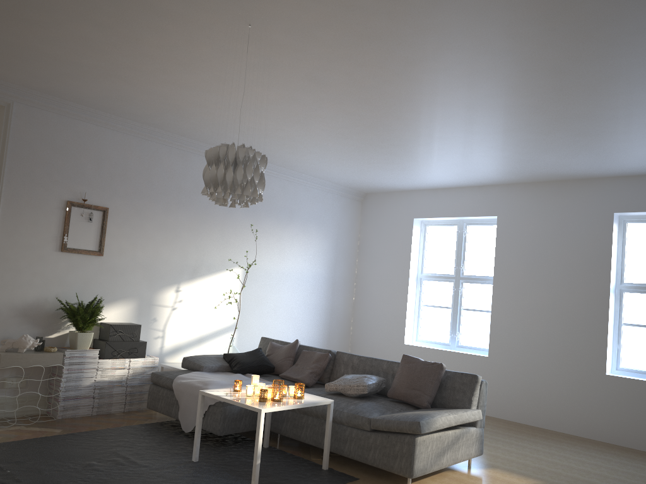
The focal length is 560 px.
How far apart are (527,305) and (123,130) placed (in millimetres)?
4792

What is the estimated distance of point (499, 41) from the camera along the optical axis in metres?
3.17

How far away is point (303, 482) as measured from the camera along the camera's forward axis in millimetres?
3754

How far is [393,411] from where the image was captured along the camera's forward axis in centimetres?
429

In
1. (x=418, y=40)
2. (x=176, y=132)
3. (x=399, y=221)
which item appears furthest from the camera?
(x=399, y=221)

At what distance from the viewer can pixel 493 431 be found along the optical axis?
19.1 feet

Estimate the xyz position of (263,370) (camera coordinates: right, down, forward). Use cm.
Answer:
(-57, 114, 533)

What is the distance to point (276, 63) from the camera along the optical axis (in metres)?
3.76

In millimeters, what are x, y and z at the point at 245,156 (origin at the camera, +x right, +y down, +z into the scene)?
(-434, -525, 3112)

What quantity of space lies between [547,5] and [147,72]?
9.06 feet

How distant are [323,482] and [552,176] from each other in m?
4.23

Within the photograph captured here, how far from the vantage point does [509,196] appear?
6.77 metres

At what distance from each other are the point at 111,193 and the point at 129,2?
2642 mm

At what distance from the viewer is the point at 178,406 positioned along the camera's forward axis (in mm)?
4780

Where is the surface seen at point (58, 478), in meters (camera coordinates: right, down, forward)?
(-1.63, 1.40, 3.45)

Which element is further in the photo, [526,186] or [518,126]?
[526,186]

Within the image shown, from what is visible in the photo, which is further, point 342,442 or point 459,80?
point 342,442

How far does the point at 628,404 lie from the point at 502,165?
2754 mm

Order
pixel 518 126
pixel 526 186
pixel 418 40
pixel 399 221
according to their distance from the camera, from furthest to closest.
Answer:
pixel 399 221 → pixel 526 186 → pixel 518 126 → pixel 418 40

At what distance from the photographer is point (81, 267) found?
17.0ft

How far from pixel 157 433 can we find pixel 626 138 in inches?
182

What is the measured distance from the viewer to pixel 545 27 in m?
2.97

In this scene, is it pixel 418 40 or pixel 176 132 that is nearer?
pixel 418 40
